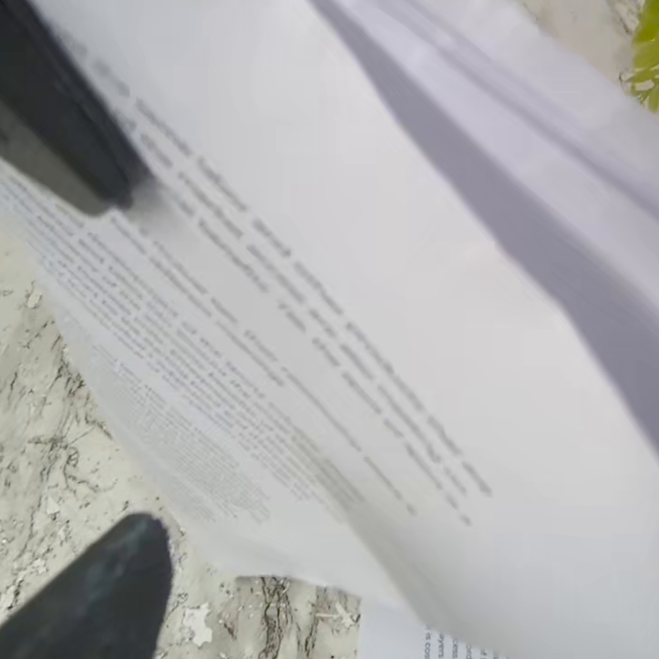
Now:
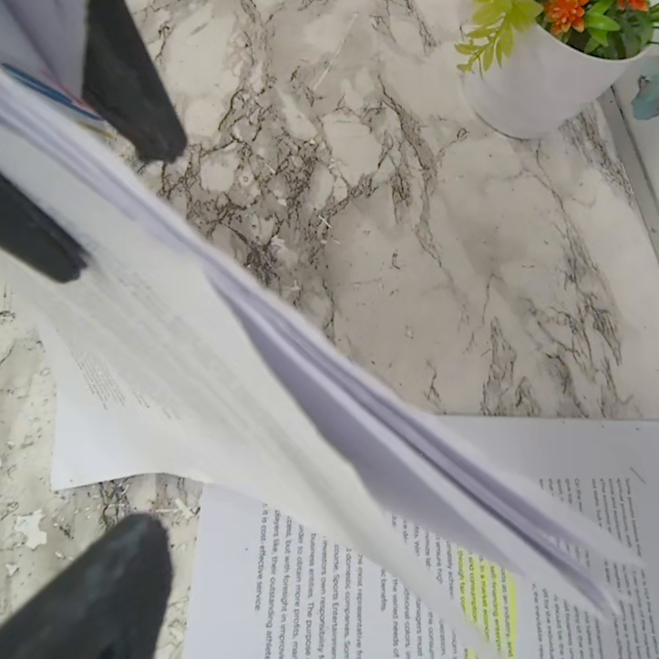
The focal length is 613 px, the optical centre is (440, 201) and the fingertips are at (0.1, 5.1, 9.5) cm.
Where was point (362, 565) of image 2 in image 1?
out of view
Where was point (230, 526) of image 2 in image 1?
[392, 643]
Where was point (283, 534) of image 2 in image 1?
[449, 656]
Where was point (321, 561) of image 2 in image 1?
out of view
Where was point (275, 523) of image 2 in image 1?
[440, 644]
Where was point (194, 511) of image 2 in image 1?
[354, 619]
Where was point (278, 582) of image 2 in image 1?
out of view
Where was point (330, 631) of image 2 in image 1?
out of view
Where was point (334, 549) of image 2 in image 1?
out of view
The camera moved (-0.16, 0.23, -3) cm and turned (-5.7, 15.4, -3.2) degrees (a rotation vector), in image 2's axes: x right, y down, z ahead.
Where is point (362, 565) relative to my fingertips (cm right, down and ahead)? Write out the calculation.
Same point in image 1: out of view, so can't triangulate
Estimated depth: about 32.2 cm
Right of the camera: about -4.1 cm
Down from the camera: about 17.9 cm
From the fingertips = (right, down, depth) - fingertips = (-4.1, 17.9, 32.2) - (0.1, 5.1, 9.5) = (-4.2, 12.8, 22.7) cm
If I closed now, would that point be between the fingertips? no
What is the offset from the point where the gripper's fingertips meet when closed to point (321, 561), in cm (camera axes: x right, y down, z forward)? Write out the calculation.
Same point in image 1: out of view, so can't triangulate
Estimated depth: about 31.7 cm
Right of the camera: about -6.2 cm
Down from the camera: about 17.4 cm
From the fingertips = (right, down, depth) - fingertips = (-6.2, 17.4, 31.7) - (0.1, 5.1, 9.5) = (-6.3, 12.3, 22.2) cm
If I closed now, would that point be between the fingertips? no
